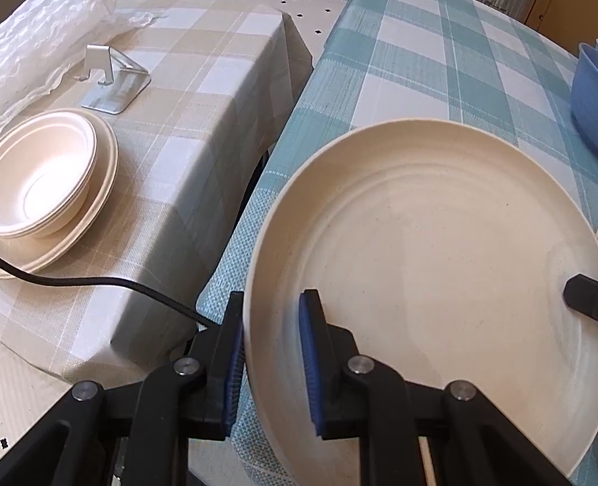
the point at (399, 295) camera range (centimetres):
17.2
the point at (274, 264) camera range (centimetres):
15.1
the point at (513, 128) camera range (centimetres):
29.9
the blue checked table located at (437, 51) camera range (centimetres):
34.9
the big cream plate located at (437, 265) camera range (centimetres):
18.1
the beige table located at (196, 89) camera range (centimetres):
40.7
